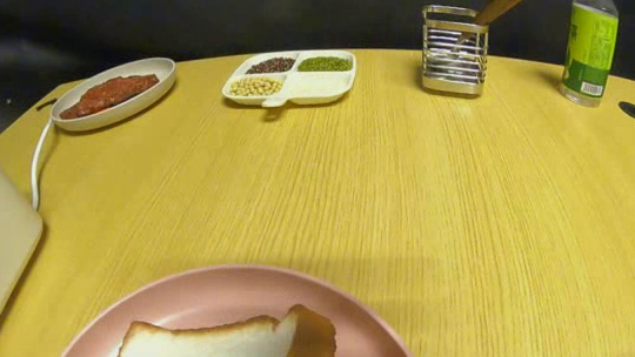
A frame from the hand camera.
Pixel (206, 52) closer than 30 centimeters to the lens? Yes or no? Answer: no
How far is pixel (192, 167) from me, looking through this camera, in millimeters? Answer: 338 millimeters
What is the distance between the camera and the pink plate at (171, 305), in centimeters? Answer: 19.8 centimeters
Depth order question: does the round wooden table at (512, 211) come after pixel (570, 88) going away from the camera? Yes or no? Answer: no
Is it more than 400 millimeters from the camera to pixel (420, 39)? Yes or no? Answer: yes
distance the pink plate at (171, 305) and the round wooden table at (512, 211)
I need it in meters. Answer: 0.242 meters
